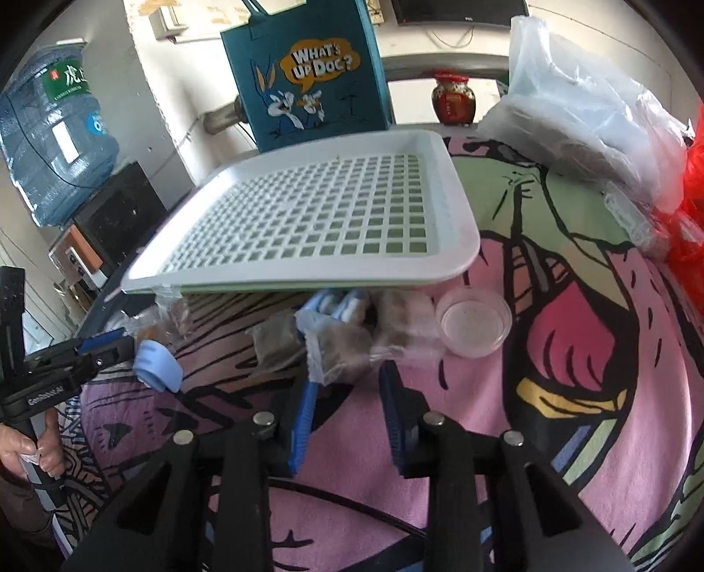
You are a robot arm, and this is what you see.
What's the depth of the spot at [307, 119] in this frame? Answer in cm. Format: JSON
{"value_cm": 40.6}
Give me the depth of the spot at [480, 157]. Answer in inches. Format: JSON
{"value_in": 10.7}
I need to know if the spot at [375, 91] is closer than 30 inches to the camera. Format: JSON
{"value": true}
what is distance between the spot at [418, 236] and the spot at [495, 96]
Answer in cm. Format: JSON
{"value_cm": 46.8}
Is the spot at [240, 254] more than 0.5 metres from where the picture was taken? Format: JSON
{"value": false}
